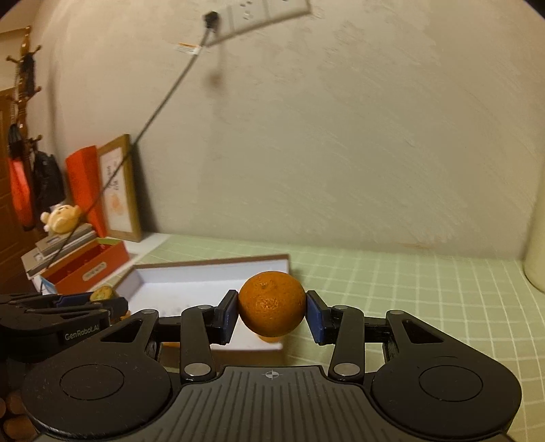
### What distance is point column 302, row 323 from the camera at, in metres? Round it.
around 0.34 m

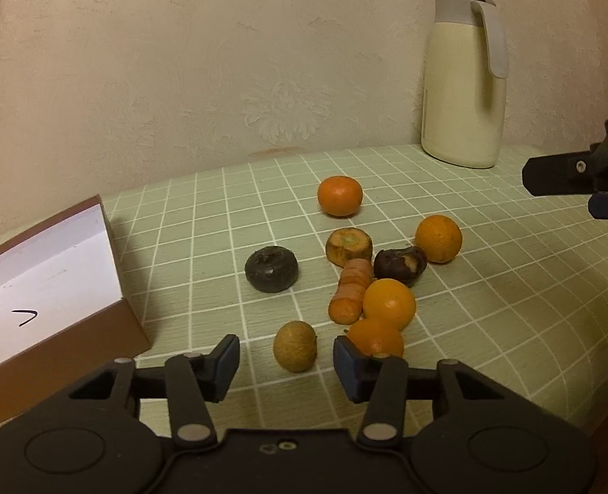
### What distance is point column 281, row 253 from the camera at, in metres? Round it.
around 0.23 m

